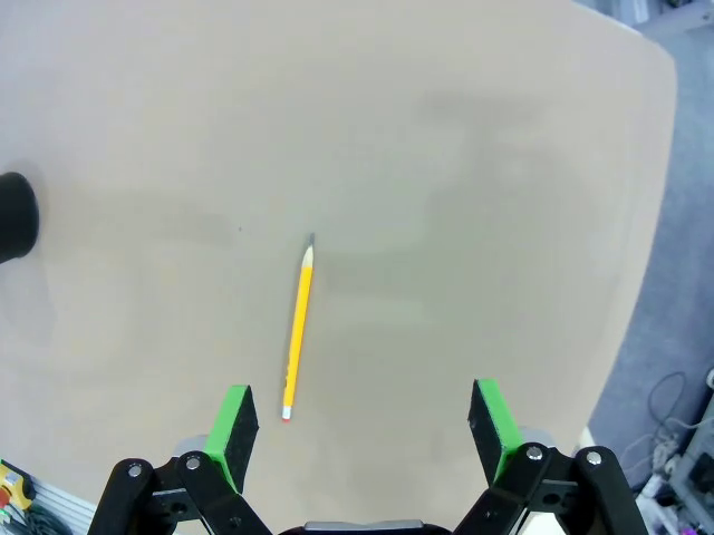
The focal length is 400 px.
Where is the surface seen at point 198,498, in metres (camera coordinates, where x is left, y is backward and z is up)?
(0.048, -0.102, -0.066)

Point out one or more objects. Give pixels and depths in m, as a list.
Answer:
- yellow pen (298, 333): 0.298 m

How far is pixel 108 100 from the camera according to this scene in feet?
0.810

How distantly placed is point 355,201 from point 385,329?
97 mm

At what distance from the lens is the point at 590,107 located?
247 millimetres

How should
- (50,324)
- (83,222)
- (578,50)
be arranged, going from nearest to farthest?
(578,50) < (83,222) < (50,324)

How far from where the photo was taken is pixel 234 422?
139 mm

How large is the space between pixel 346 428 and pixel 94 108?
334 millimetres

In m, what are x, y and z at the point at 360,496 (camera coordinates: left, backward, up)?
(-0.003, -0.351, -0.210)

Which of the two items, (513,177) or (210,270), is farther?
(210,270)

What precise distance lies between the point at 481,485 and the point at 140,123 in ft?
1.429

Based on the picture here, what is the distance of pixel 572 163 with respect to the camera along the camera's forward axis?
26.0 centimetres

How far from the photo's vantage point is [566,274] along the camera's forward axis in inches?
11.24

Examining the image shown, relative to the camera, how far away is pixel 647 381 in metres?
1.139

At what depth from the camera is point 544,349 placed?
305 millimetres

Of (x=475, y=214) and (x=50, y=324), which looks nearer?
(x=475, y=214)

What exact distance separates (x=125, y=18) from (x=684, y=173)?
4.619 feet

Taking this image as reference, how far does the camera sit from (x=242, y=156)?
26.2cm
